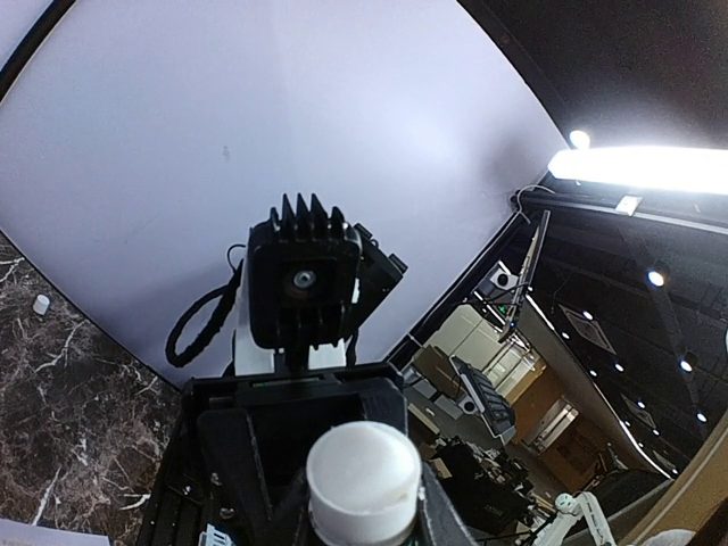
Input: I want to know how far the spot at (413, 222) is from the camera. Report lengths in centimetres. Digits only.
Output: 74.1
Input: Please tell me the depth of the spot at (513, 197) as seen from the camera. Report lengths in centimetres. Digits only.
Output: 76.6
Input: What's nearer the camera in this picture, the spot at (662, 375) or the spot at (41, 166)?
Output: spot at (41, 166)
